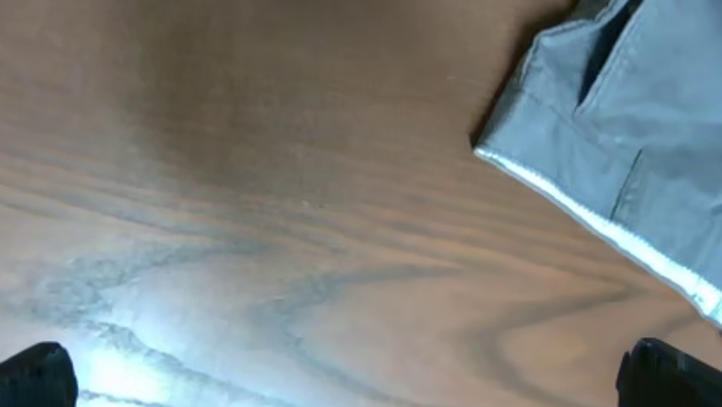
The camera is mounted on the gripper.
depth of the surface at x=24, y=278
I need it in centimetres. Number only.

25.2

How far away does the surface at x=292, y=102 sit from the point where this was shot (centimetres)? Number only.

28.0

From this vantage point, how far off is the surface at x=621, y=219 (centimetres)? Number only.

33.2

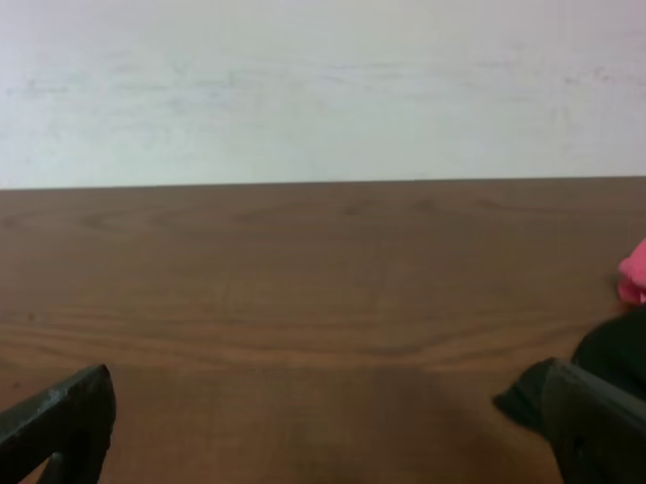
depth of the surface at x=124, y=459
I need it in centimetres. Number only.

26.5

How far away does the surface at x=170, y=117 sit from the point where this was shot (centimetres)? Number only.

58.0

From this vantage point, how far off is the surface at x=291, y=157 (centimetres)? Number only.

59.9

